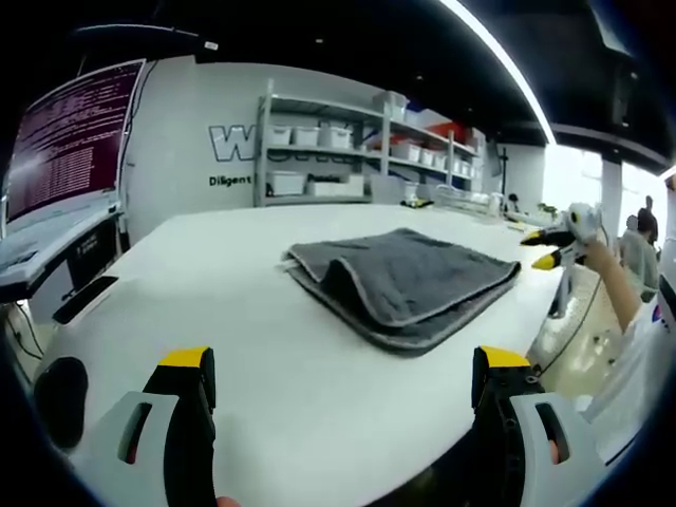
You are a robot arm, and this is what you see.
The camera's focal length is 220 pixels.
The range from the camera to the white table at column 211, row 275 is 31.5 cm.
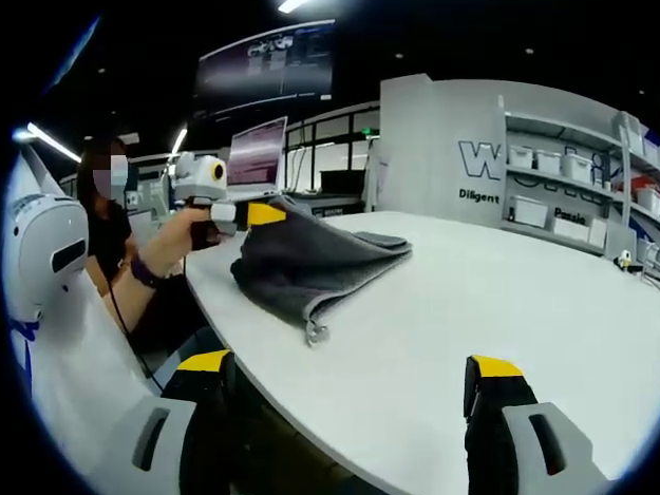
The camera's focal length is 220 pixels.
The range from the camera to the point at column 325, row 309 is 27.3 cm.
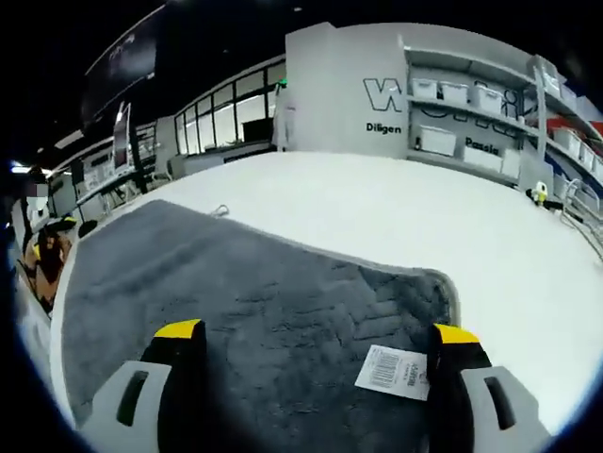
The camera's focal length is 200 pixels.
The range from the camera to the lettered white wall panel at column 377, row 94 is 197.8 cm.
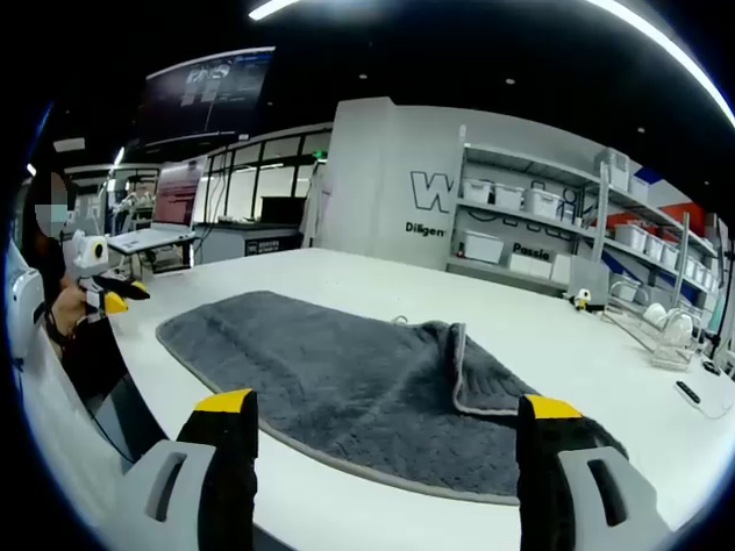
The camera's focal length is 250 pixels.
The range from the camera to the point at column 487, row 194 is 209.6 cm.
